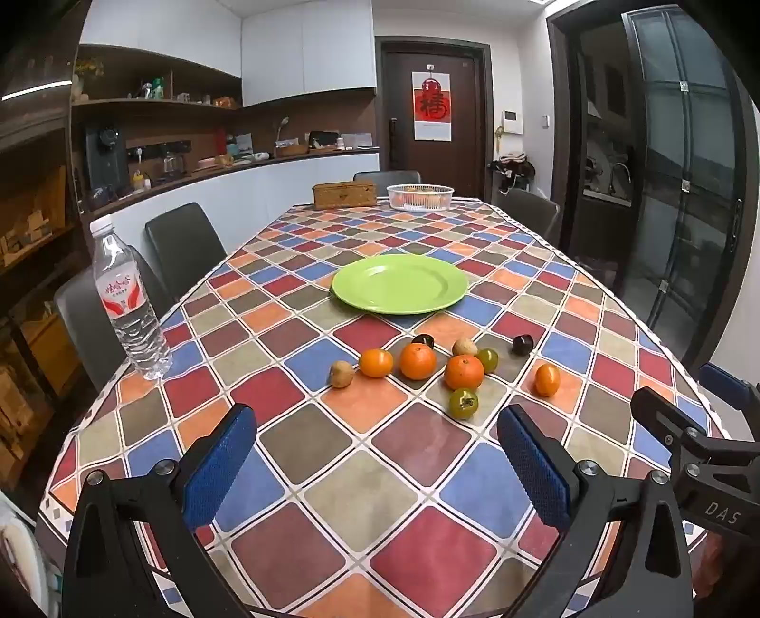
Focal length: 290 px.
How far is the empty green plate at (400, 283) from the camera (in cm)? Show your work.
Physical span ≈ 22.0 cm
Opposite edges: (330, 286), (468, 282)
Apparent span = √((468 − 330)² + (286 − 282)²) = 138 px
Distance from the camera = focal length × physical span ÷ apparent span = 290 × 22.0 ÷ 138 = 46.2 cm
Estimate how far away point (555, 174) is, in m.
1.577
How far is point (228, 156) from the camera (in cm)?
183.7
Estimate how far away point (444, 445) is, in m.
0.233
